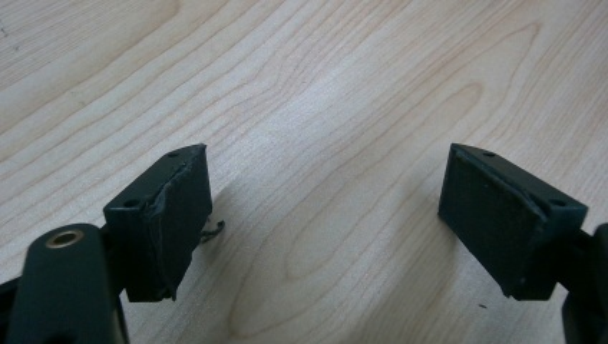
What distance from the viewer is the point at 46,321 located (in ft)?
0.143

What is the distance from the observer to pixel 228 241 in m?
0.097

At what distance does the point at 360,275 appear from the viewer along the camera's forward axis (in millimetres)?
93

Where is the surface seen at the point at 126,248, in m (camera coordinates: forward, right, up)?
(0.060, -0.035, -0.015)

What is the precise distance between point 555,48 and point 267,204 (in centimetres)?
13.9

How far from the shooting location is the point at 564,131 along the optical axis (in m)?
0.114

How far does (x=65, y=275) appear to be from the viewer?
0.166 ft

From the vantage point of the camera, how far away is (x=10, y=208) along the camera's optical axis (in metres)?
0.101

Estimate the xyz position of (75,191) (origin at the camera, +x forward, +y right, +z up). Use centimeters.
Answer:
(10.4, -7.7, -0.6)

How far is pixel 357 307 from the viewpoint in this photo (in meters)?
0.089

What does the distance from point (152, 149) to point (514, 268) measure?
0.364ft

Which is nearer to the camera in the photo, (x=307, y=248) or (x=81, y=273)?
(x=81, y=273)

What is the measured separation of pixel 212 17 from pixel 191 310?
4.73 inches

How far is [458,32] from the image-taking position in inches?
5.33

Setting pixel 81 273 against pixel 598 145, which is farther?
pixel 598 145

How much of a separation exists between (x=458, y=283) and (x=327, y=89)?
0.081 m

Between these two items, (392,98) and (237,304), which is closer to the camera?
(237,304)
